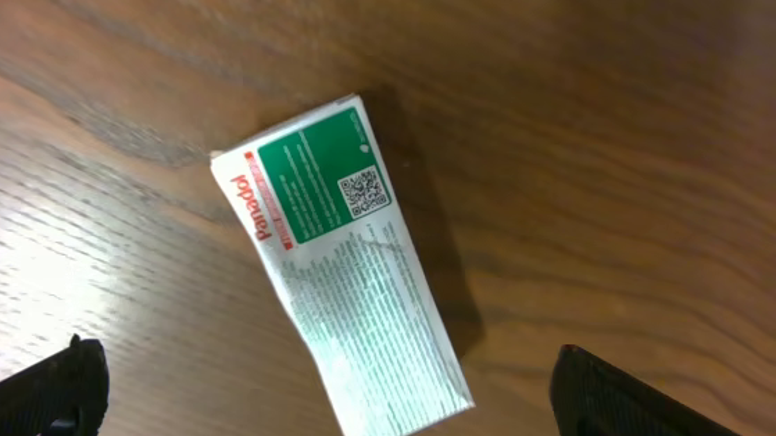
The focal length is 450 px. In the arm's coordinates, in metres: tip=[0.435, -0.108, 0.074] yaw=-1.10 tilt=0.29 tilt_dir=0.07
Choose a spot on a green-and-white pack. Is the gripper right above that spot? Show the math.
Green-and-white pack: pixel (301, 177)
Where the gripper would land: (309, 294)
Error right in the picture ≈ -0.003 m
Error up in the picture ≈ 0.038 m
Picture right, in the arm's axes = (cos(yaw), sin(yaw)) = (cos(-1.10), sin(-1.10)) = (0.454, -0.891)
Picture up, in the arm's axes = (-sin(yaw), cos(yaw)) = (0.891, 0.454)
Move = error right * picture right + error up * picture up = -0.003 * (0.454, -0.891) + 0.038 * (0.891, 0.454) = (0.032, 0.020) m
Goal = tip + move = (0.435, -0.108) + (0.032, 0.020) = (0.467, -0.088) m
Distance to move = sqrt(0.032^2 + 0.020^2) = 0.038 m
Lined up (within 0.02 m)? 0.038 >= 0.02, so no
